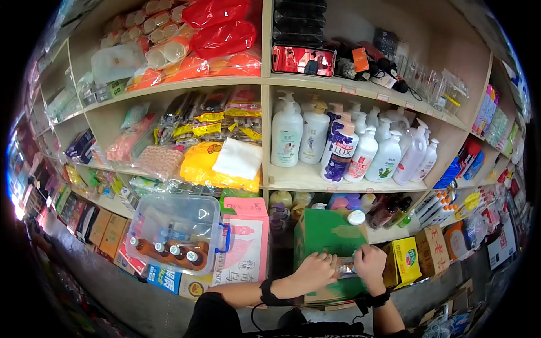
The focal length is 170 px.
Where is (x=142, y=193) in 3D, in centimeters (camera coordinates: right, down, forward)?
(-67.2, 16.1, 69.7)

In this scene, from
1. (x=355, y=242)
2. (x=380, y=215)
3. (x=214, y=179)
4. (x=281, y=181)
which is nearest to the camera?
(x=355, y=242)

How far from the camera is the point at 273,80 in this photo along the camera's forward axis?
0.346m

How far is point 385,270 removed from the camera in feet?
2.264

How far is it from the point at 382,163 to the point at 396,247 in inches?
23.20

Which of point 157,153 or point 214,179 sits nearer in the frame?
point 214,179

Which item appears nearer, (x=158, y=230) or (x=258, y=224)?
(x=258, y=224)

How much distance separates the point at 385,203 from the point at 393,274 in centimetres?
42.6

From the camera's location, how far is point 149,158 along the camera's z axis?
62.2 cm

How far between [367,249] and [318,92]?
1.823 ft

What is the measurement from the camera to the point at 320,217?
524 mm

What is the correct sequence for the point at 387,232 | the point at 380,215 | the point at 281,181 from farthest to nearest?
the point at 387,232 → the point at 380,215 → the point at 281,181

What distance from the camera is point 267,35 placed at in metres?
0.278

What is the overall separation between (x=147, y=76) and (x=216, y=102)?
28.9cm

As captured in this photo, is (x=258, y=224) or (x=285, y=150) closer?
(x=258, y=224)

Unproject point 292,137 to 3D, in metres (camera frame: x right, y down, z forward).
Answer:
(0.064, -0.086, 0.581)

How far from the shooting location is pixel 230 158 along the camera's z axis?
0.597m

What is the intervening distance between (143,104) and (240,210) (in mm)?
726

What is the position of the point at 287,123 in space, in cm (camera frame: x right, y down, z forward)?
(4.6, -12.4, 54.6)

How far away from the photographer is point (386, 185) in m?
0.624

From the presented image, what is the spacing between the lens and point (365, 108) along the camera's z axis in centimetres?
64.3

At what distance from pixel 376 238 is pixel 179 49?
1.310m

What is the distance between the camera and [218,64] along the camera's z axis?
352 millimetres
